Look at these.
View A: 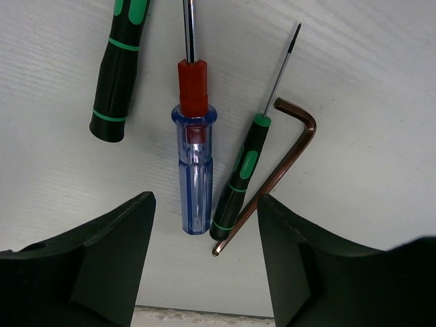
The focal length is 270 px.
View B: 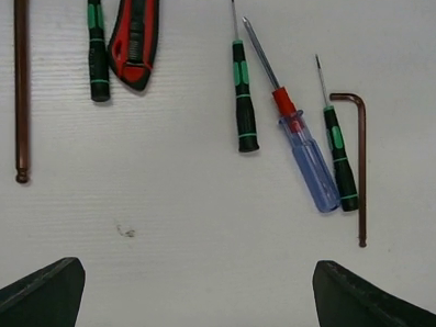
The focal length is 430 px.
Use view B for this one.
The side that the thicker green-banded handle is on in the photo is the right.
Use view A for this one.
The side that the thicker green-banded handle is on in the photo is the left.
